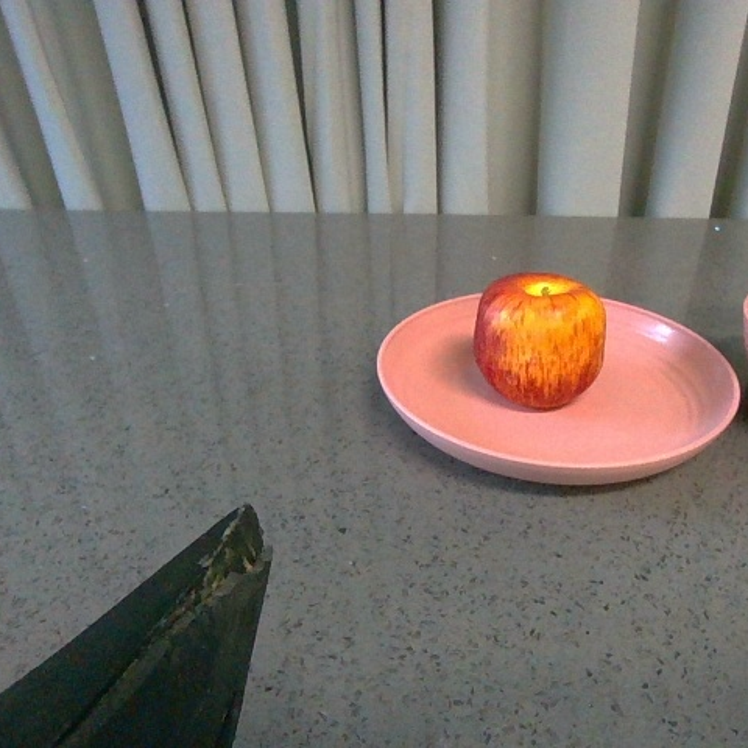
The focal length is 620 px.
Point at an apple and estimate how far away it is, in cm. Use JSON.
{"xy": [541, 320], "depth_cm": 30.5}
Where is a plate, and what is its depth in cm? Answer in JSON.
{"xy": [663, 398], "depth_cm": 34.7}
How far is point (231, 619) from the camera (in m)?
0.086
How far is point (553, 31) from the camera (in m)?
0.635
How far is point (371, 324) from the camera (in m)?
0.447
